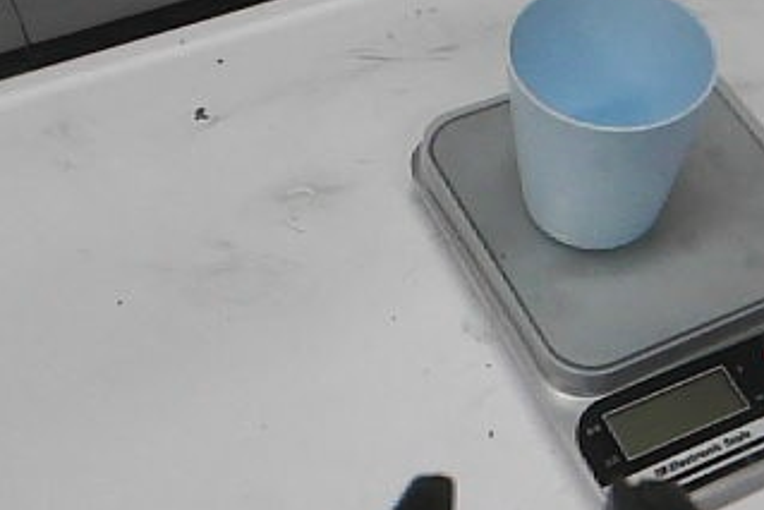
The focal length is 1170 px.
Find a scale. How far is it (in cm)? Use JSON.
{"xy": [712, 355], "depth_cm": 45.5}
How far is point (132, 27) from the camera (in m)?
0.582
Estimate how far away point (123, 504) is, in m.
0.429
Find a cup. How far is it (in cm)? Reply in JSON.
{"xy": [611, 63], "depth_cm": 45.5}
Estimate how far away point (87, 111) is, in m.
0.541
